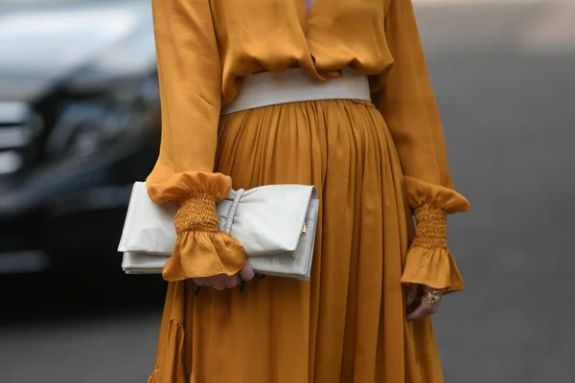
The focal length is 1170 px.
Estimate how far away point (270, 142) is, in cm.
185.7
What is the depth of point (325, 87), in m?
1.896
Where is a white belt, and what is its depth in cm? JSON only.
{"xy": [296, 89], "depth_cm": 188.1}
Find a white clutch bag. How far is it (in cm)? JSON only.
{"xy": [242, 218], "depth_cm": 177.8}
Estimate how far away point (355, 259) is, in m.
1.907
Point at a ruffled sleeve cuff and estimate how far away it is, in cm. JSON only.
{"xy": [432, 236], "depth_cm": 196.7}
